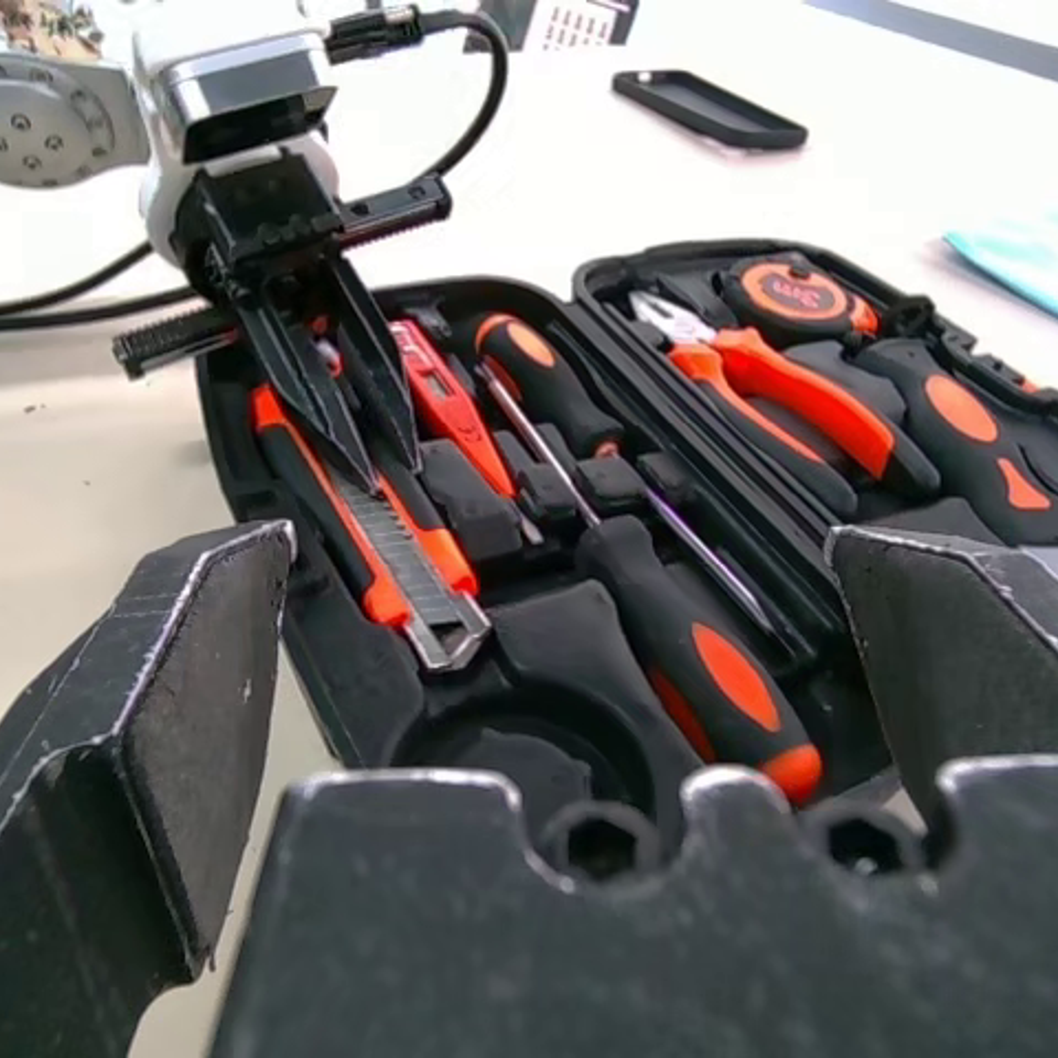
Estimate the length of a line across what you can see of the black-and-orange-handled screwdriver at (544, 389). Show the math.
Real size ≈ 2.2 cm
Opposite edges: (525, 408), (570, 366)
Size in pixels = √((570 - 525)² + (408 - 366)²) = 62 px
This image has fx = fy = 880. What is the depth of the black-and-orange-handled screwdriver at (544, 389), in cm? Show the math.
Distance from the camera = focal length · real size / size in pixels = 880 · 2.2 / 62 = 31.2 cm
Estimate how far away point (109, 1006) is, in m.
0.061
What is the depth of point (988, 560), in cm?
7.6
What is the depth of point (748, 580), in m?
0.245
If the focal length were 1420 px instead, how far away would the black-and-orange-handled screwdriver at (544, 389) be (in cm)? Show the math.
Distance from the camera = focal length · real size / size in pixels = 1420 · 2.2 / 62 = 50.4 cm
